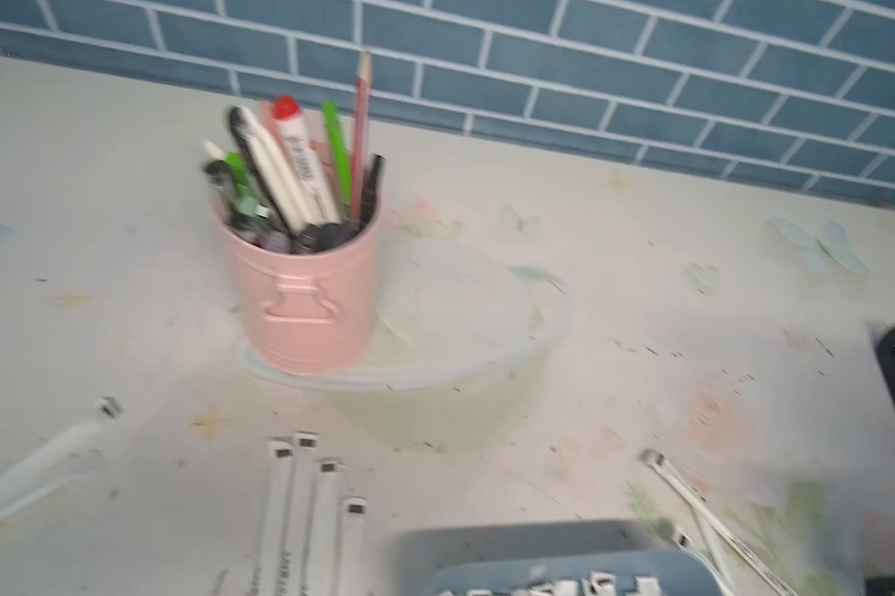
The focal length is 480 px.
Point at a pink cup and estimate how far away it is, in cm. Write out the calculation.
Location: (308, 296)
Endpoints: (241, 303), (375, 287)
Size in the image = √((375 - 241)² + (303 - 287)²) = 135 px
Actual size ≈ 8.2 cm
Distance = focal length × actual size / size in the image = 480 × 8.2 / 135 = 29.2 cm
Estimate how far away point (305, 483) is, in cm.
30.3
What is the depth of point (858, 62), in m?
0.53
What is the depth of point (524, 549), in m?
0.31
